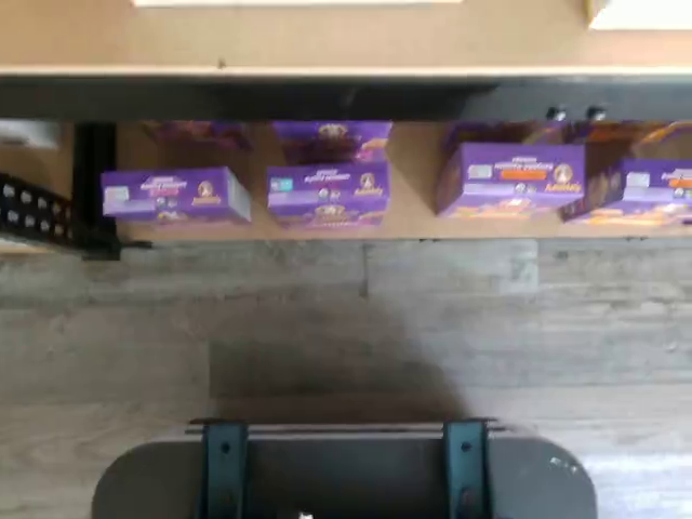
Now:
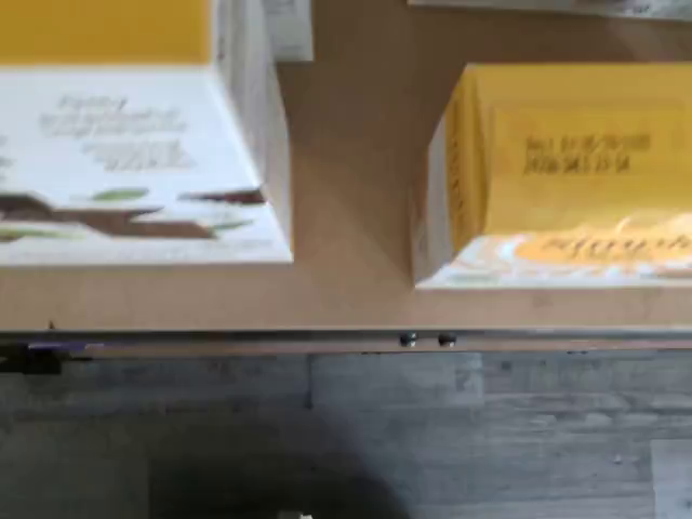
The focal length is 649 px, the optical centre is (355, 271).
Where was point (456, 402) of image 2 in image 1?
[511, 291]
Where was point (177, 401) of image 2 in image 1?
[235, 288]
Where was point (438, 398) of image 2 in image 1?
[493, 287]
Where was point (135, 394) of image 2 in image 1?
[194, 281]
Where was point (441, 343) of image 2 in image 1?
[590, 114]
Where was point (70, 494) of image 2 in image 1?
[133, 376]
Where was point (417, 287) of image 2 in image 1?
[589, 23]
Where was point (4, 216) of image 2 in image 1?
out of view
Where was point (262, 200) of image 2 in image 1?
out of view
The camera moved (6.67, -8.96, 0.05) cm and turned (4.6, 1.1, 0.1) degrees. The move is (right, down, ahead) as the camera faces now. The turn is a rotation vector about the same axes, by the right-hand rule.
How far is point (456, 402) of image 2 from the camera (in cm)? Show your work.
In image 1: (511, 291)
Lens distortion: small
Corrected for the turn = (511, 291) rotated by (-4.6, -1.1, -0.1) degrees = (499, 343)
Parallax in y = 343 - 402 = -59 px
Pixels from centre = 343 - 271 = 72 px
Depth = (focal length * move down - pixels from centre * move ahead) / parallax = (649 * (-8.96) - 72 * 0.05) / (-59) = (-5815.04 - 3.6) / (-59) = -5818.64 / (-59) = 98.6 cm
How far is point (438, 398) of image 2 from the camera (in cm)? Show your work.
In image 1: (493, 287)
Lens distortion: small
Corrected for the turn = (493, 287) rotated by (-4.6, -1.1, -0.1) degrees = (481, 339)
Parallax in y = 339 - 398 = -59 px
Pixels from centre = 339 - 271 = 68 px
Depth = (focal length * move down - pixels from centre * move ahead) / parallax = (649 * (-8.96) - 68 * 0.05) / (-59) = (-5815.04 - 3.4) / (-59) = -5818.44 / (-59) = 98.6 cm
